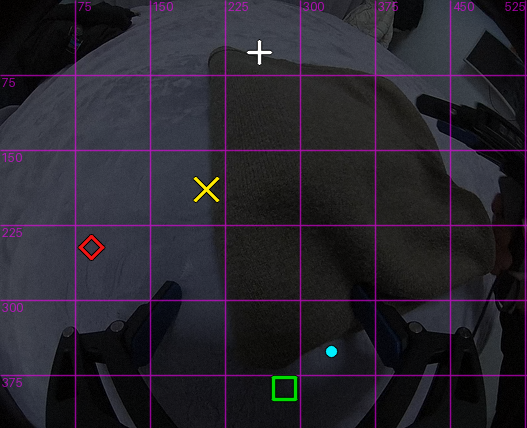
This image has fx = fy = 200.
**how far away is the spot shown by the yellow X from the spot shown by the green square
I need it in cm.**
12.9 cm.

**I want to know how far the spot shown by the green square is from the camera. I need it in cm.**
8.5 cm.

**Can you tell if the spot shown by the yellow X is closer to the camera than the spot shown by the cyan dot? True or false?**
False.

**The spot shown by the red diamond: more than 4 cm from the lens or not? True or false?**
True.

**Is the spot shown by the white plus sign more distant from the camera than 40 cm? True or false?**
False.

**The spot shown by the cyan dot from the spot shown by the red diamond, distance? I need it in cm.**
16.1 cm.

